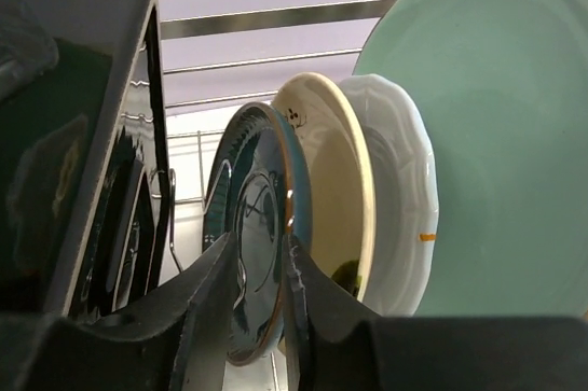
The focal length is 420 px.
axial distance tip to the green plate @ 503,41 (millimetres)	81
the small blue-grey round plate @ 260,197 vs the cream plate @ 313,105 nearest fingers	small blue-grey round plate
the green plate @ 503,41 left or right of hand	right
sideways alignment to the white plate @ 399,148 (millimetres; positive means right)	+59
